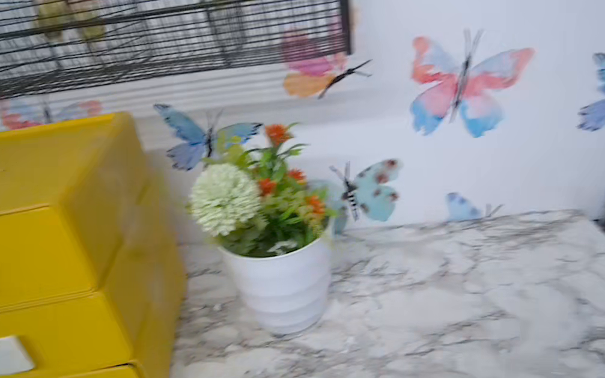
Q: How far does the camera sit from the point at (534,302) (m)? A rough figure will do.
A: Approximately 0.44 m.
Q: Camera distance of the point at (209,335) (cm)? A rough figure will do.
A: Around 47 cm.
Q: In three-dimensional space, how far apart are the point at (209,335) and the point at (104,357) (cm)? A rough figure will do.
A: Around 14 cm, point to point.
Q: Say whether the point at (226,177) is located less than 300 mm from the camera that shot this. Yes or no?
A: no
